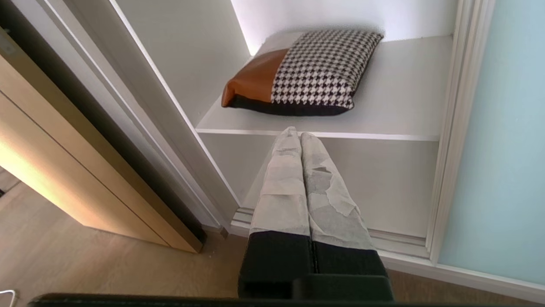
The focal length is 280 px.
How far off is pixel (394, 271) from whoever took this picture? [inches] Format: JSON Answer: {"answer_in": 38.0}
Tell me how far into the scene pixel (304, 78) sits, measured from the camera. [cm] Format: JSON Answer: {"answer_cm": 75.2}
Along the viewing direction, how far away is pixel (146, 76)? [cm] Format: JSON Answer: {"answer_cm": 79.8}
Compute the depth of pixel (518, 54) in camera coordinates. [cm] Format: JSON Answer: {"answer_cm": 40.0}
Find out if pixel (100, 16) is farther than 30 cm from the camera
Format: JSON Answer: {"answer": true}
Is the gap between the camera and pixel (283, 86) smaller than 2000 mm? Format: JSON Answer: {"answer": true}
